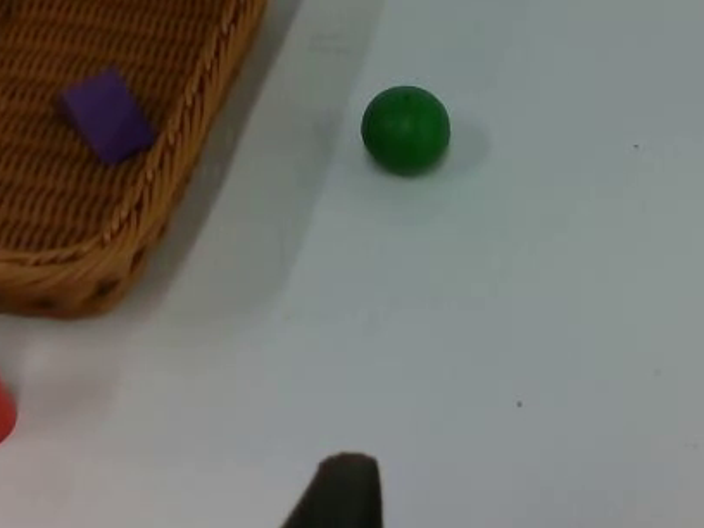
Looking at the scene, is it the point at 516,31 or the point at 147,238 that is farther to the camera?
the point at 516,31

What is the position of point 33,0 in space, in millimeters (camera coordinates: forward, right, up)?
(640, -187, 156)

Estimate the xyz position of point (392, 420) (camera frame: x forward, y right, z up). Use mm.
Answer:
(442, 17, -66)

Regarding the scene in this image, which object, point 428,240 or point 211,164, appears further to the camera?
point 211,164

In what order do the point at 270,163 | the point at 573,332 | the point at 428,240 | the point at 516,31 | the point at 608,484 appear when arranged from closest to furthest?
the point at 608,484 < the point at 573,332 < the point at 428,240 < the point at 270,163 < the point at 516,31

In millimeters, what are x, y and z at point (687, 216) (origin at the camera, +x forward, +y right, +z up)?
(505, 164, 23)

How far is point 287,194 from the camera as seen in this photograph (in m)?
0.532

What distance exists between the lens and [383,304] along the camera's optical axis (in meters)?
0.482

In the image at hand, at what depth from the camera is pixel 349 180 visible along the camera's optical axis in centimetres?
53.5

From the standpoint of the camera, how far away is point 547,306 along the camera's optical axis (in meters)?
0.475

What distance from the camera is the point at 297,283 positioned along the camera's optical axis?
0.493 meters

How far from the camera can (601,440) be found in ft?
1.406

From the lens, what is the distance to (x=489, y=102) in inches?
22.34

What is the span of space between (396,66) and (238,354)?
0.209m

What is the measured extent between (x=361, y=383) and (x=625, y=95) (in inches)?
9.10

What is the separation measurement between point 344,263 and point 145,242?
3.63 inches

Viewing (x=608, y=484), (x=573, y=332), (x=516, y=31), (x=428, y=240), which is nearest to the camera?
(x=608, y=484)

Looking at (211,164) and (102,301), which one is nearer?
(102,301)

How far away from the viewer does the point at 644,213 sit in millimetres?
507

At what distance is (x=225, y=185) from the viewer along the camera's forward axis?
53.8 centimetres

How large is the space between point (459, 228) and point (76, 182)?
19.4 centimetres

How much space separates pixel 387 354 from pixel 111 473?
0.124m

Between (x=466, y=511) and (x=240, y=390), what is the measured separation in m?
0.111
